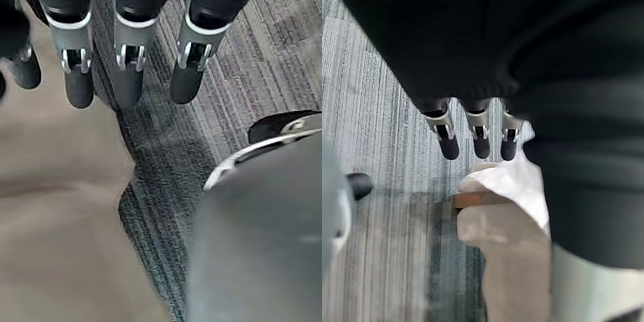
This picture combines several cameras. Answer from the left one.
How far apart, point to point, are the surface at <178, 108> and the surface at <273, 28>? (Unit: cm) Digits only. 19.1
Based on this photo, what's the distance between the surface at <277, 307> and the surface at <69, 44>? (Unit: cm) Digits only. 12.5
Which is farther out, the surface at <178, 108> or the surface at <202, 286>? surface at <178, 108>
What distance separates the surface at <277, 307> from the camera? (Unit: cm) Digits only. 10.0
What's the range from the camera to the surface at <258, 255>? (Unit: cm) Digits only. 11.7
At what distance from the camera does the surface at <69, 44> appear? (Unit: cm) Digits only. 14.5
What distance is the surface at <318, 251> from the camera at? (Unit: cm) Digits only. 10.8
